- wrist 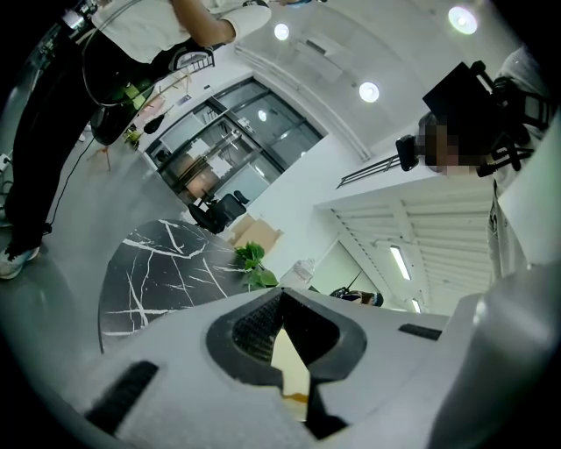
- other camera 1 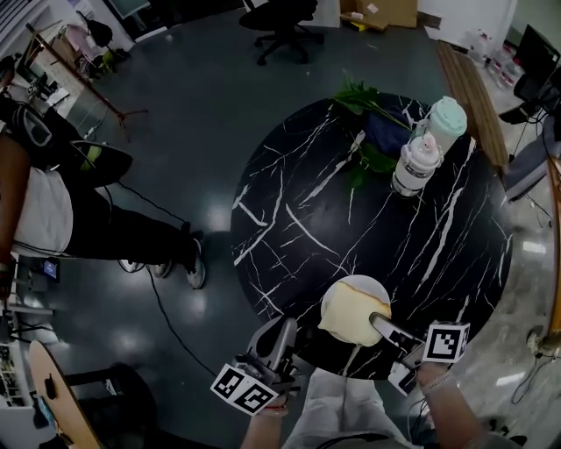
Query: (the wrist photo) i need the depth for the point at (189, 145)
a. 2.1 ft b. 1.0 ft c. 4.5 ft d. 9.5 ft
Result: d
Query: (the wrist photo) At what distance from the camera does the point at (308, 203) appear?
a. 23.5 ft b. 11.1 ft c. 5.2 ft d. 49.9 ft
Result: b
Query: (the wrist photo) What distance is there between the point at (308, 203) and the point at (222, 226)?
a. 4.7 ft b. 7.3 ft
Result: b
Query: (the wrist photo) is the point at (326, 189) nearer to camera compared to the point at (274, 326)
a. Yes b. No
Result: b
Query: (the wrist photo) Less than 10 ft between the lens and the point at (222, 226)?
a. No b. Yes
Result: b
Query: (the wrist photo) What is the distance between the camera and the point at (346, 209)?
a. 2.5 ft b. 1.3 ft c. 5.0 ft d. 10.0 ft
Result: d
